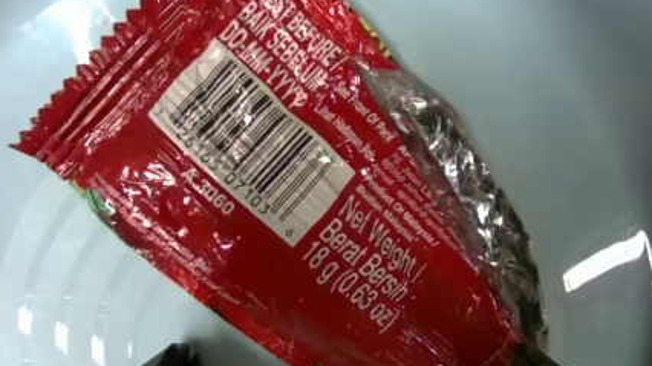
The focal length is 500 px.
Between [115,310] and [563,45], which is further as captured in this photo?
[115,310]

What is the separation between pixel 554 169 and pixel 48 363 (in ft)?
0.354

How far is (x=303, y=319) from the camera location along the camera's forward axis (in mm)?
88

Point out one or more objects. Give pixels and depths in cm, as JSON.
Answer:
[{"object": "pale blue plate", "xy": [600, 100], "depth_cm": 8.4}, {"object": "red snack wrapper", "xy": [309, 179], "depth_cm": 8.7}]

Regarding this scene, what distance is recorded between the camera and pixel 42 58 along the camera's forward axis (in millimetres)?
89

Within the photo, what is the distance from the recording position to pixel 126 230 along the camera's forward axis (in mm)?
88

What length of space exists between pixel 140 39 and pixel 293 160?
3.2 centimetres

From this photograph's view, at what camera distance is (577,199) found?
0.294 ft

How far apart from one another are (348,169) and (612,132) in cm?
4.8

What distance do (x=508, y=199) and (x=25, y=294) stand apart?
3.76 inches

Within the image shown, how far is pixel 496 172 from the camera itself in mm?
88

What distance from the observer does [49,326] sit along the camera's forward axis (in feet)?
0.336

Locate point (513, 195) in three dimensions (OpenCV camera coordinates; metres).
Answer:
(0.034, 0.002, 0.089)

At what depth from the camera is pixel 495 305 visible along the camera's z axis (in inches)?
3.44

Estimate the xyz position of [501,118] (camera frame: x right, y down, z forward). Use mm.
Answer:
(31, -11, 87)

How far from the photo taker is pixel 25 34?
8.8 cm
